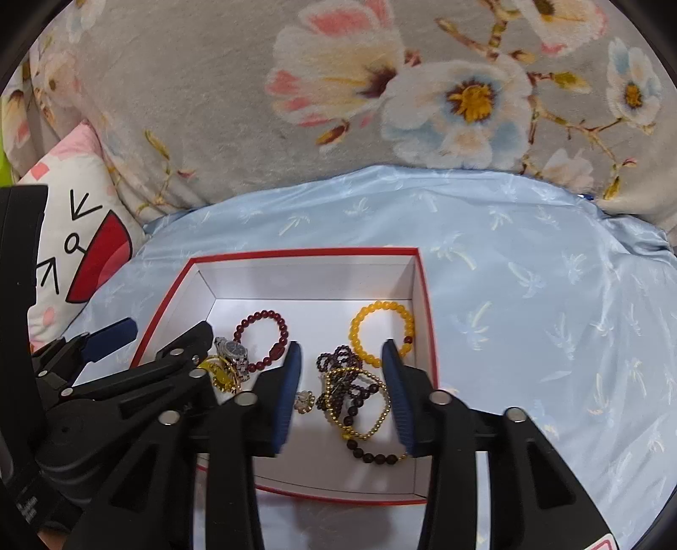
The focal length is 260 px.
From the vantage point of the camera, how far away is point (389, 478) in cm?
14.3

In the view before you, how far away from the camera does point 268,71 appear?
0.236 m

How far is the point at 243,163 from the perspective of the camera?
36.1 centimetres

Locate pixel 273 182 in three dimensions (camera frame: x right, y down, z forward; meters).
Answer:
(-0.110, -0.167, 0.400)

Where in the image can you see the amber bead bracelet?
[380,334]

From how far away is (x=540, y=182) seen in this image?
317 mm

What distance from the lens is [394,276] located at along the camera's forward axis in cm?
23.0

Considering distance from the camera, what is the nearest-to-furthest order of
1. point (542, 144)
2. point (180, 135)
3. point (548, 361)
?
point (548, 361), point (542, 144), point (180, 135)

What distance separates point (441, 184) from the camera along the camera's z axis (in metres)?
0.339

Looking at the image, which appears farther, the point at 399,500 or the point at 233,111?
the point at 233,111

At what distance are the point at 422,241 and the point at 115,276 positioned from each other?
1.666ft

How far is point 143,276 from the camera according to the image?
33.5 cm

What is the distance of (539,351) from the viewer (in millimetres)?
186

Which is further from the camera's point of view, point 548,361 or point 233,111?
point 233,111

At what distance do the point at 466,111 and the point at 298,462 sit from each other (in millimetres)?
421

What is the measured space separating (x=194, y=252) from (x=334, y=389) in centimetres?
28.8

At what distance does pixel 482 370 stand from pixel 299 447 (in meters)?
0.159

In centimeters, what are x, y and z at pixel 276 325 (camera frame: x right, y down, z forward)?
(-6.2, 4.0, 25.1)
